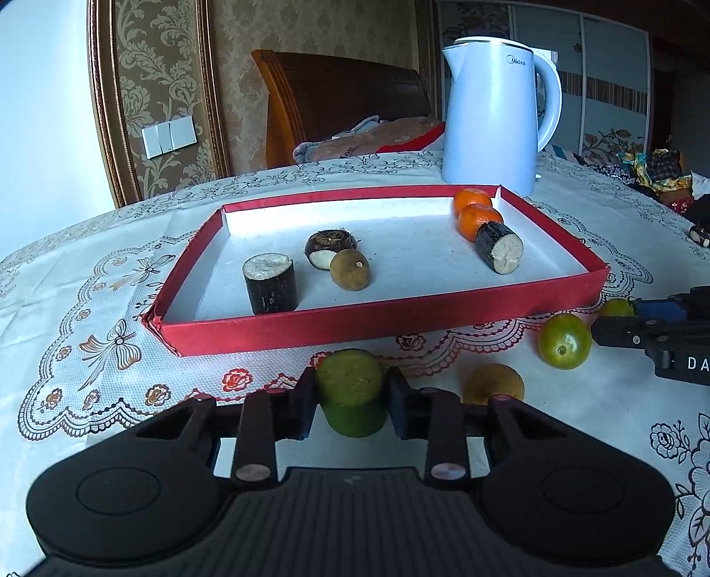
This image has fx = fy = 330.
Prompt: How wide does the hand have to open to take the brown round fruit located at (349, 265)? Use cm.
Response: 2.8cm

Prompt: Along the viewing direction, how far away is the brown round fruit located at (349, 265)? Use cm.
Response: 23.1cm

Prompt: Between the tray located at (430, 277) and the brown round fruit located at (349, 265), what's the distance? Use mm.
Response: 66mm

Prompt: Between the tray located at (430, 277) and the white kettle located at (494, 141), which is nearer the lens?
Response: the tray

